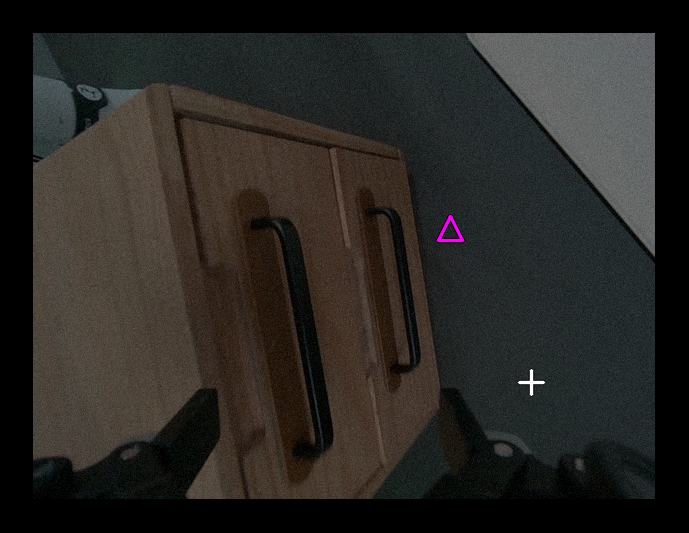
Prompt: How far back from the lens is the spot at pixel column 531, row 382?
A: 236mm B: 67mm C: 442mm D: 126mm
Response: C

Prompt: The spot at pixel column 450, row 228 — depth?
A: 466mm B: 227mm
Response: A

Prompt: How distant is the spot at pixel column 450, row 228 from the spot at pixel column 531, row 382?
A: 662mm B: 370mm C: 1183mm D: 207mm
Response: D

